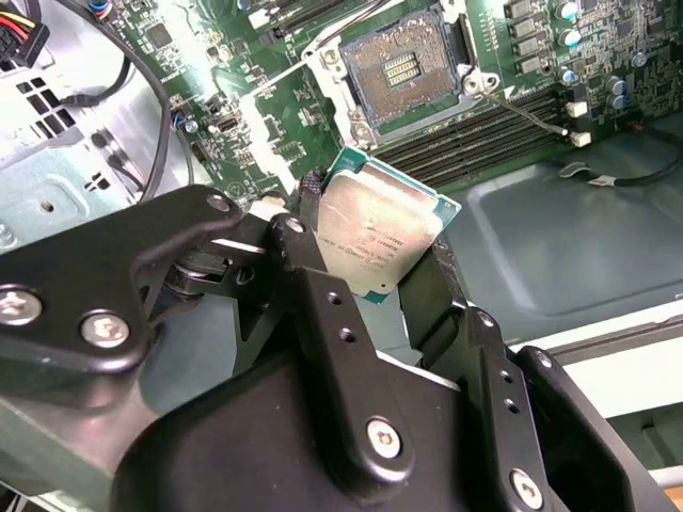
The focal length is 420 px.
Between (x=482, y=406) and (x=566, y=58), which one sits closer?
(x=482, y=406)

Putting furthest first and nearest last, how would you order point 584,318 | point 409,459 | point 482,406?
1. point 584,318
2. point 482,406
3. point 409,459

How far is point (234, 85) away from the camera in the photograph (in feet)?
0.838

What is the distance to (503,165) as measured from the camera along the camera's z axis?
28.1 cm

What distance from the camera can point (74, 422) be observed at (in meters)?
0.059

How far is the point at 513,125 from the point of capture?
0.265m

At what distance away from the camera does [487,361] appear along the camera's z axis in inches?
3.93

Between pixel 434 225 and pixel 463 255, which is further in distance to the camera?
pixel 463 255

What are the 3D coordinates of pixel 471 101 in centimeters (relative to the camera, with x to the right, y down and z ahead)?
(8.0, -9.2, 25.7)

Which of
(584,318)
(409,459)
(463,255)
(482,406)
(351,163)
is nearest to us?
(409,459)

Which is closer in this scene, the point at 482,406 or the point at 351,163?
the point at 482,406

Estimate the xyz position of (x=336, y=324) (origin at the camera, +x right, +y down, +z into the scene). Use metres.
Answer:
(-0.001, 0.014, 0.082)

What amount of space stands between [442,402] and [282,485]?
4.3 cm

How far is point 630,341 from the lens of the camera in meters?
0.164

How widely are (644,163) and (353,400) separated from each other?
0.253 meters

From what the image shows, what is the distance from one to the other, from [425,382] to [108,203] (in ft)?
0.611

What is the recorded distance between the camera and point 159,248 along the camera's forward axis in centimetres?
8.4

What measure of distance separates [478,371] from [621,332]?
10.2cm

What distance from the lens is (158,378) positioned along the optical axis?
0.275 meters

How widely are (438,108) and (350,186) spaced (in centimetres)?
15.0

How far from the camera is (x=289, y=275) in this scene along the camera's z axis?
9.6 centimetres

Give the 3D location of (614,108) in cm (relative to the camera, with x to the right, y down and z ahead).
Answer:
(16.6, -8.7, 25.3)

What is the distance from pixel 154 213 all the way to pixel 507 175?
0.825 ft
